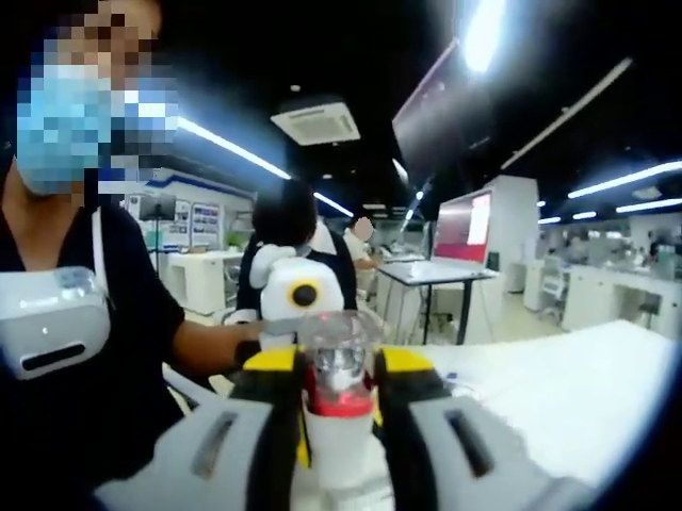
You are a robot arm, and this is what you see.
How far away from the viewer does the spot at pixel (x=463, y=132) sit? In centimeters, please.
Approx. 53.2 cm
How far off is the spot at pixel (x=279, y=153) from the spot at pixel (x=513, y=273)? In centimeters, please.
Approx. 531.1 cm
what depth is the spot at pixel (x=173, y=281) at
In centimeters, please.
Approx. 265.3 cm
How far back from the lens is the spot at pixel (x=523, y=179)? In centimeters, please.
Approx. 359.5 cm
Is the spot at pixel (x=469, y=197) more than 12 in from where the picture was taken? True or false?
True
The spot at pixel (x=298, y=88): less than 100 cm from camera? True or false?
False
